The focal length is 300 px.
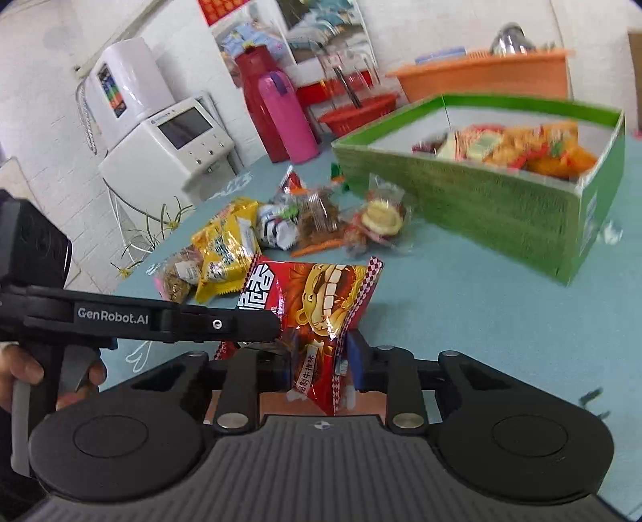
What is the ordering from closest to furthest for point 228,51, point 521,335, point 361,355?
1. point 361,355
2. point 521,335
3. point 228,51

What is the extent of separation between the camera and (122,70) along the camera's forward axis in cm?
55.8

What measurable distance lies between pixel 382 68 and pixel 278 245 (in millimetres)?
535

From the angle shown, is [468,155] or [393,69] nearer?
[468,155]

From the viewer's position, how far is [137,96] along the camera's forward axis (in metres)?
0.61

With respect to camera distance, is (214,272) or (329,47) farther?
(329,47)

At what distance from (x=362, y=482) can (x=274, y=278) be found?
13.0 centimetres

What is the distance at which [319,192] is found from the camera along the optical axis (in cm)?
28.3

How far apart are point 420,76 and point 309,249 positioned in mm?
311

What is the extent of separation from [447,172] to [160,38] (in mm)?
1005

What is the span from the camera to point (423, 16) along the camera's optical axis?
1.489 feet

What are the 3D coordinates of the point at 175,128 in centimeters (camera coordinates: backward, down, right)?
(-68.8, -36.5, -40.5)

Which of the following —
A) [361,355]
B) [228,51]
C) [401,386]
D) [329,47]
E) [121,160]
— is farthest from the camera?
[121,160]

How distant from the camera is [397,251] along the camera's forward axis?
246mm

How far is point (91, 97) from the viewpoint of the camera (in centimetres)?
62.4

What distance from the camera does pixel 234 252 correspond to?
27.6 centimetres

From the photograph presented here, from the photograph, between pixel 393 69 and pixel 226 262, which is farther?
pixel 393 69

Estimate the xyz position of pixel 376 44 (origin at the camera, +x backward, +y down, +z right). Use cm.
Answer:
(-53.6, -48.9, 11.9)

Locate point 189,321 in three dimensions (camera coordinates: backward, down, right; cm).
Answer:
(-11.6, 2.5, -5.7)

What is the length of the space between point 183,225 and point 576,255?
648mm

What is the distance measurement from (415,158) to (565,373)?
182mm

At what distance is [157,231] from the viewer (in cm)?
87.7

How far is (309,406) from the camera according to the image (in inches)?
4.92
